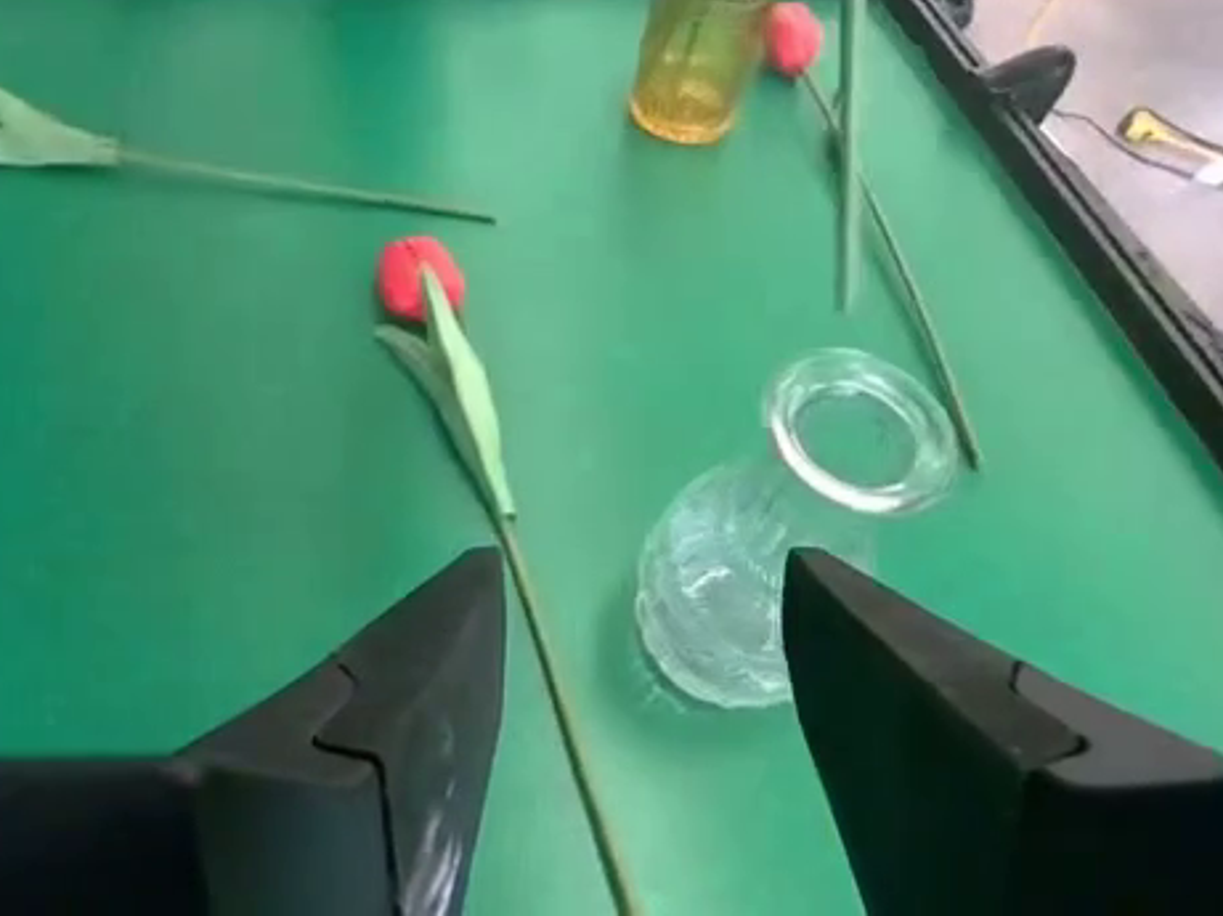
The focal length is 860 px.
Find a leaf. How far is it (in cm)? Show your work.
Location: (468, 381)
Edges: (423, 266), (514, 502)
Apparent span = sqrt((514 - 423)**2 + (502 - 266)**2) = 253 px
Actual span ~ 10.2 cm
Depth = focal length * actual span / apparent span = 860 * 10.2 / 253 = 34.7 cm
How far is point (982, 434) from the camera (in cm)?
39.5
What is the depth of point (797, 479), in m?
0.205
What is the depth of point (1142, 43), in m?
2.500
